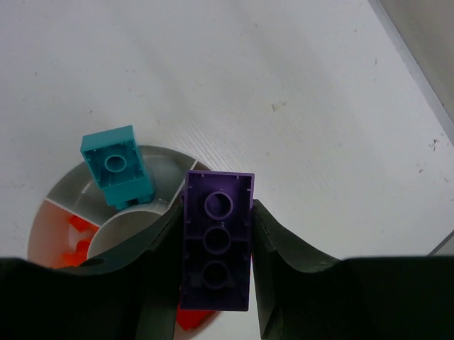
> Turning the photo upside down by spinning it 180 degrees, on which side would the teal square plastic brick at (117, 166) appear, left or right?
right
> With the camera looking straight north, which compass direction, east or west, leads from the teal square plastic brick at (117, 166) toward the purple rectangular plastic brick at (216, 241)?
east
> If paint floods the photo upward from the bottom, does the purple rectangular plastic brick at (216, 241) stay clear of it longer than the teal square plastic brick at (117, 166)?
no
